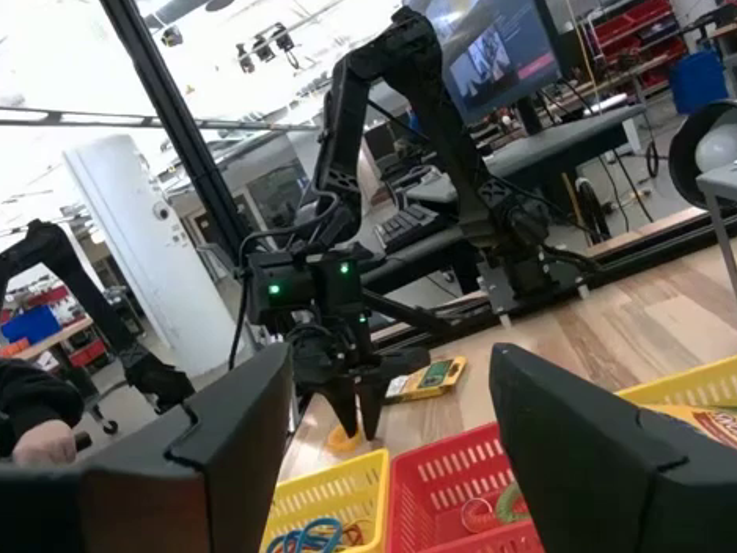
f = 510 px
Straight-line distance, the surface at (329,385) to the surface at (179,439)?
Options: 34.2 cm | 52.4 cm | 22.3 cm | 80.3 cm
52.4 cm
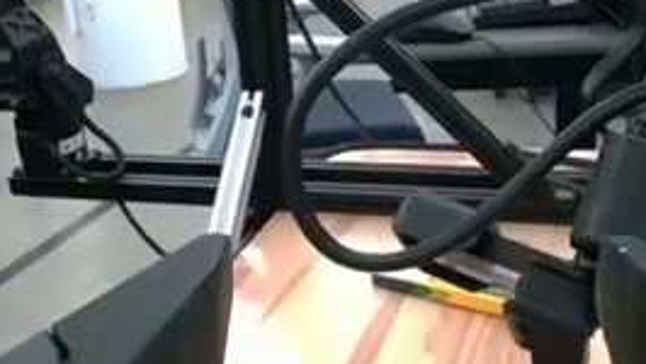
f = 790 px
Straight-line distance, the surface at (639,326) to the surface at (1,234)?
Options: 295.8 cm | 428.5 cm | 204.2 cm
295.8 cm
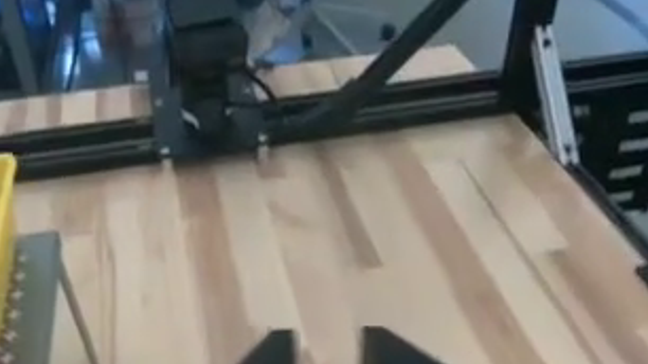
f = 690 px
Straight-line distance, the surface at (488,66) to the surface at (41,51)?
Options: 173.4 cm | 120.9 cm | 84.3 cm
173.4 cm
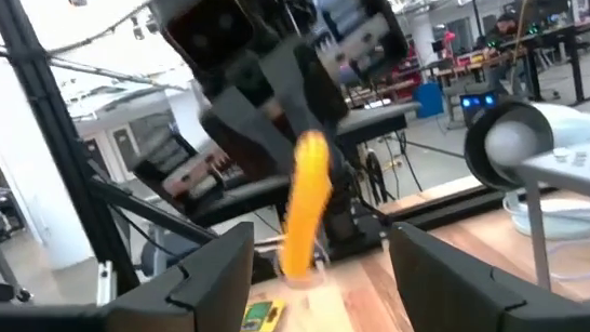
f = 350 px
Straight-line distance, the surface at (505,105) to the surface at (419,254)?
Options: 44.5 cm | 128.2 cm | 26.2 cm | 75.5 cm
44.5 cm
